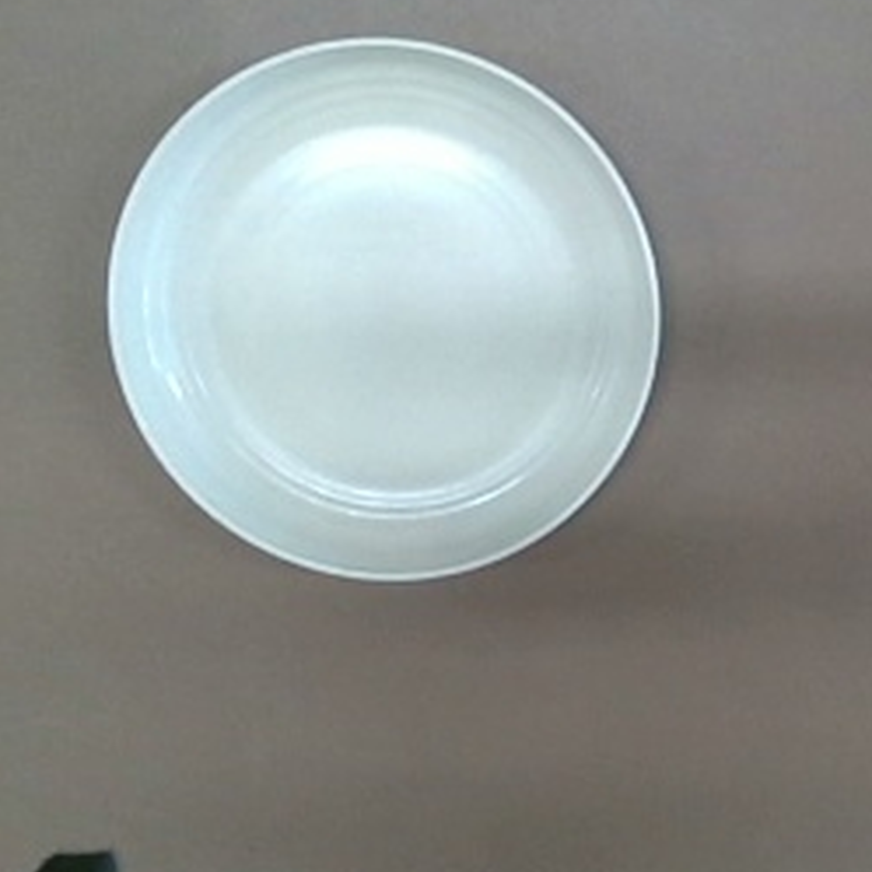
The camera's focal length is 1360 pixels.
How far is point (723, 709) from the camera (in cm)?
55.1
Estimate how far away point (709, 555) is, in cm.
53.7
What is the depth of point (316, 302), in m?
0.510
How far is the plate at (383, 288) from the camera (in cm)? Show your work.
True span ~ 19.8 cm
Opposite edges: (110, 309), (656, 309)
Span in the image = 656 - 110 = 546 px
Distance = focal length * true span / span in the image = 1360 * 19.8 / 546 = 49.3 cm
